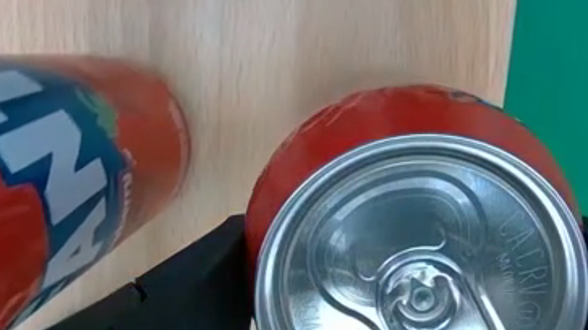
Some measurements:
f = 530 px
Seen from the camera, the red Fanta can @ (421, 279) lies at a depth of 8 centimeters.
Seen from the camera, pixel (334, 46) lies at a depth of 19 centimeters.
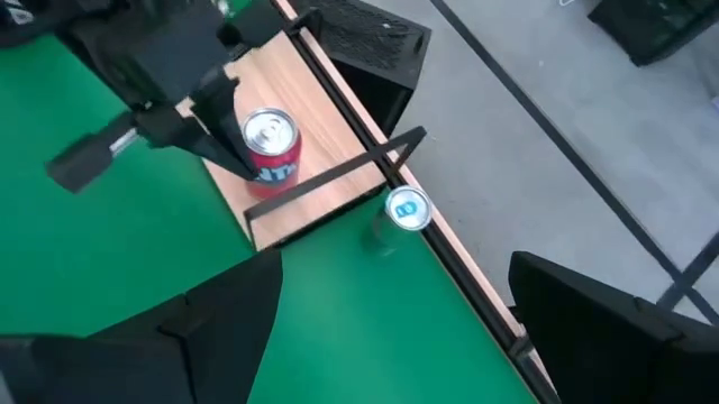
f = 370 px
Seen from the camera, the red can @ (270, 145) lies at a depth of 35 centimeters.
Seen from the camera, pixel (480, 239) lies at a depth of 149 centimeters.
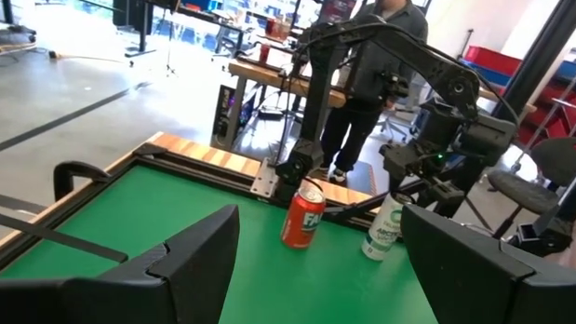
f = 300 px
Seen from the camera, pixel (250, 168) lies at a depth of 83 centimeters.
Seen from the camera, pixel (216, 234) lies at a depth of 8 centimeters.
